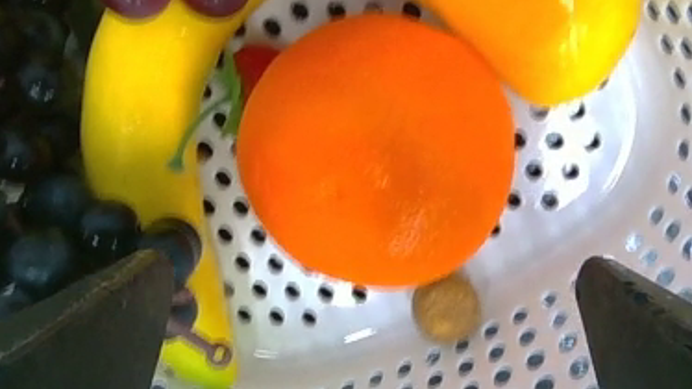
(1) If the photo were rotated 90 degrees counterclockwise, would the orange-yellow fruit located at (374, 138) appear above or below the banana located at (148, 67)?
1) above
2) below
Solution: 1
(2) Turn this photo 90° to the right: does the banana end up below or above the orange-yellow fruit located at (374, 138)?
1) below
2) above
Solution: 2
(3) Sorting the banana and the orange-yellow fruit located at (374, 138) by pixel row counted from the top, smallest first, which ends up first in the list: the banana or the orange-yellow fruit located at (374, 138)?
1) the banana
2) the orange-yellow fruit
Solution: 1
